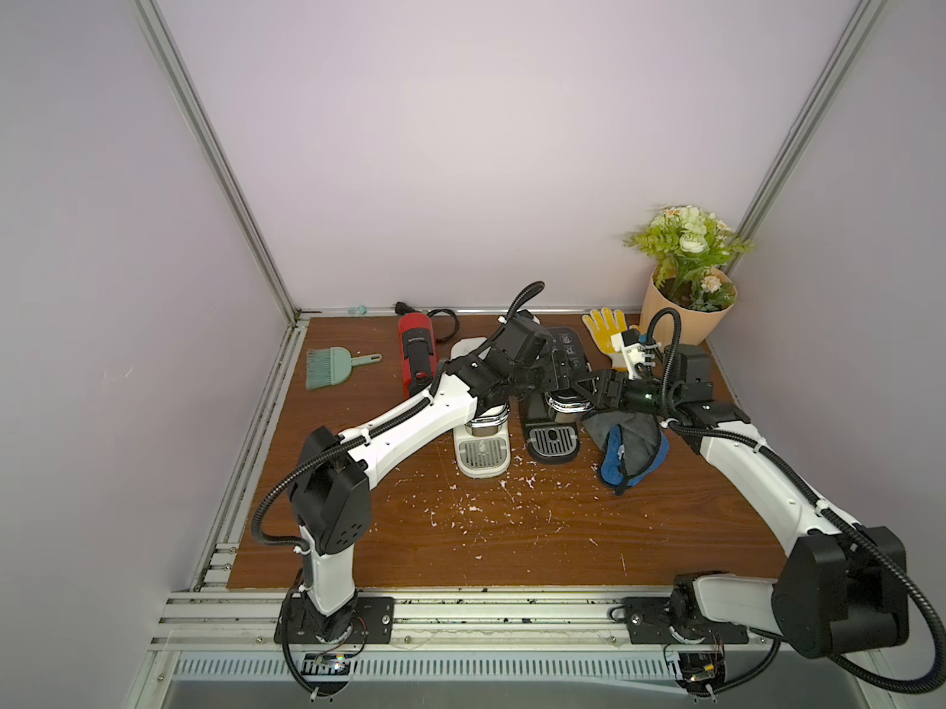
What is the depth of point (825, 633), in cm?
40.6
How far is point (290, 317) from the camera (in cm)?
124.9
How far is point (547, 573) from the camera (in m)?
0.804
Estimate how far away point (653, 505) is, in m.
0.885
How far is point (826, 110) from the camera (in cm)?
81.5
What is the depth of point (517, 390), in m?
0.620
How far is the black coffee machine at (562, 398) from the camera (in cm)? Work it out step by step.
Edge pixels: (542, 463), (581, 333)
Actual span ≈ 29.5 cm
Apparent span = √((581 − 542)² + (463 − 333)²) = 136 px
Focal length ≈ 430 px
Depth = focal length × actual span / apparent span = 430 × 29.5 / 136 = 93.3 cm
